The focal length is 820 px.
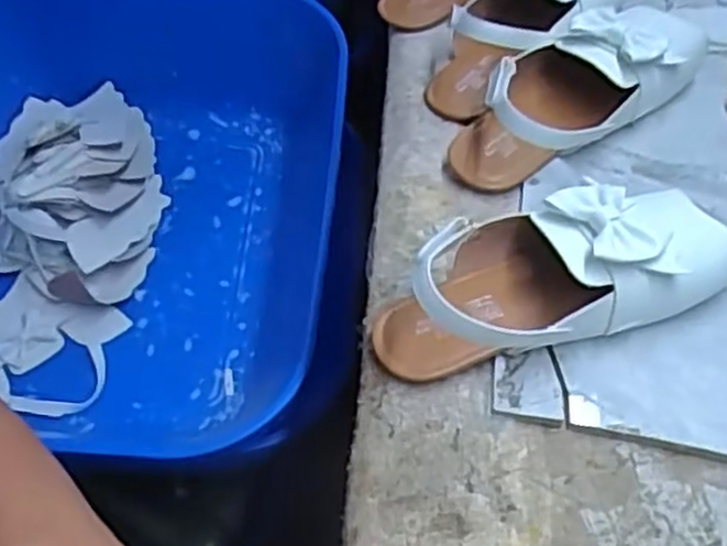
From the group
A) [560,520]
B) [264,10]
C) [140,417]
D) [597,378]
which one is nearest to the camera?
[560,520]

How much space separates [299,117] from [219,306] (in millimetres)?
276

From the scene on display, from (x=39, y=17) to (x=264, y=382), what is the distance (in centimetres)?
54.3

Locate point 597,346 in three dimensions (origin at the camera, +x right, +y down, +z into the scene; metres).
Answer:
(0.132, 0.041, 0.458)

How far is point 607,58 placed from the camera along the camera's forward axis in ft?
1.784

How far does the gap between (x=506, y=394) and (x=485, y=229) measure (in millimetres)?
100

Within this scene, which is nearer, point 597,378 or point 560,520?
point 560,520

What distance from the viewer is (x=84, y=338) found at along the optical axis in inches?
35.85

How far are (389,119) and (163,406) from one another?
1.431ft

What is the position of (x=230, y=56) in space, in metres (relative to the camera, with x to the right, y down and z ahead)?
(-0.167, -0.271, 1.025)

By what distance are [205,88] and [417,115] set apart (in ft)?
1.722

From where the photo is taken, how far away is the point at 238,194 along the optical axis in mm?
1014

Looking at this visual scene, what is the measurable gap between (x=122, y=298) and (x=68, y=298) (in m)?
0.058

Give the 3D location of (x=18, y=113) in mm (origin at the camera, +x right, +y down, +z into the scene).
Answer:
(-440, -203, 1046)

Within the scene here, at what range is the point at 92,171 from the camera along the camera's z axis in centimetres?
94.1

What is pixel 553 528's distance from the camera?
0.400 meters

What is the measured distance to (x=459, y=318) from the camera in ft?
1.328

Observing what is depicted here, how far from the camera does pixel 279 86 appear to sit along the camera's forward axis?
1.029 m

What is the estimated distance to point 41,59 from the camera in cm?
103.7

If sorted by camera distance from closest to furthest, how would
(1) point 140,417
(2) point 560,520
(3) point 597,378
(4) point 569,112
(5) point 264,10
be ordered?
1. (2) point 560,520
2. (3) point 597,378
3. (4) point 569,112
4. (1) point 140,417
5. (5) point 264,10

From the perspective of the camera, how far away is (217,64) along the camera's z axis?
1034 millimetres

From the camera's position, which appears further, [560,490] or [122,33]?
[122,33]

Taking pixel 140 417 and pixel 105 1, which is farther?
pixel 105 1
